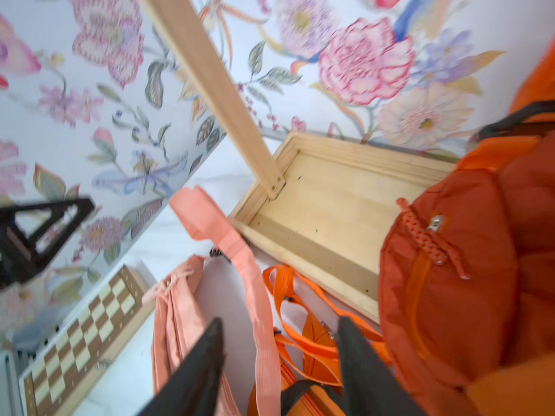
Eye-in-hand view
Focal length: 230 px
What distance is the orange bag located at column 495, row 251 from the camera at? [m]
About 0.229 m
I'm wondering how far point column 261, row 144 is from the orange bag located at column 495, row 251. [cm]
About 32.6 cm
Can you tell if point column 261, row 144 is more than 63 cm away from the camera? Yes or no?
No
